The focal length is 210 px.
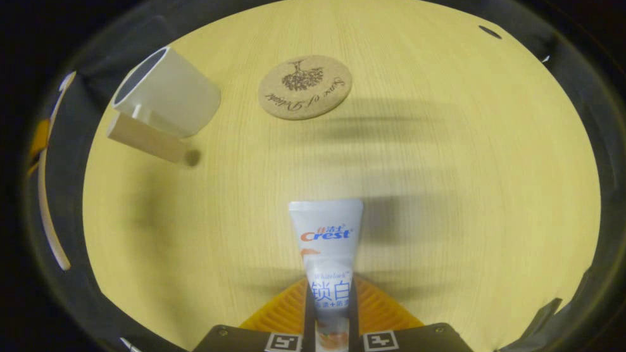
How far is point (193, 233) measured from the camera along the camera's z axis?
0.155 m

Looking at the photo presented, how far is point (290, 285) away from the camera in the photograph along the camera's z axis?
13.1 cm

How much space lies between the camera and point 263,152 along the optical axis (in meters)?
0.162

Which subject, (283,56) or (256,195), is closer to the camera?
(256,195)

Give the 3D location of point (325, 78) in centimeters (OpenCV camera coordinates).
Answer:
(1.0, -10.1, 17.0)

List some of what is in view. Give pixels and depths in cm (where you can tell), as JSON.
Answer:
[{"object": "coaster", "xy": [305, 87], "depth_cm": 16.9}, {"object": "cup", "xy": [168, 92]}, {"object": "desk", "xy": [462, 171], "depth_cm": 13.1}, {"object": "toothpaste", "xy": [326, 260], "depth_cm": 11.4}]

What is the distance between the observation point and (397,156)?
0.469ft

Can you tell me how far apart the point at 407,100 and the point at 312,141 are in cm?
9.1

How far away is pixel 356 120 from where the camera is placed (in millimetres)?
156

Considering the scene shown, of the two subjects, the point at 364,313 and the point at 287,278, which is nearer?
the point at 364,313

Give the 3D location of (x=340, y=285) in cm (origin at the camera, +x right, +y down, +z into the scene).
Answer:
(1.7, 7.6, 11.2)

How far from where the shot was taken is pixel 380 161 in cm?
14.4

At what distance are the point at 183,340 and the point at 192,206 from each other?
0.190m

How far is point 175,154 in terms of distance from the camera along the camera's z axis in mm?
140

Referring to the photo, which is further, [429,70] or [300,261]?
[429,70]

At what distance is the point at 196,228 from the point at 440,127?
0.226 m

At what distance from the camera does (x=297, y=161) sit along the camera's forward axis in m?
0.155
